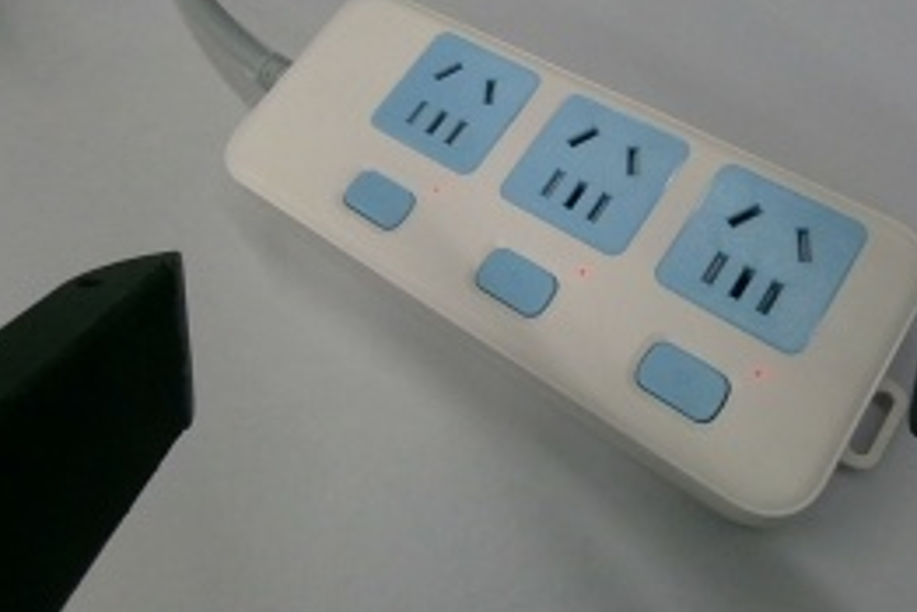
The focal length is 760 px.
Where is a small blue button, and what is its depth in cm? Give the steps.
Position in the image: (516, 281)
Endpoints: (483, 262), (546, 300)
Span in pixels = √((546 − 483)² + (300 − 262)²) = 74 px
True span ≈ 1.7 cm
Depth = focal length × true span ÷ span in pixels = 760 × 1.7 ÷ 74 = 17.5 cm
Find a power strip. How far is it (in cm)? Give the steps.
Position in the image: (687, 285)
Endpoints: (514, 357), (674, 123)
Span in pixels = √((674 − 514)² + (357 − 123)²) = 283 px
True span ≈ 6.7 cm
Depth = focal length × true span ÷ span in pixels = 760 × 6.7 ÷ 283 = 18.0 cm
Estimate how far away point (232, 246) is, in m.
0.23
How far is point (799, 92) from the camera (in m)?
0.21
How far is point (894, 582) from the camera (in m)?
0.16
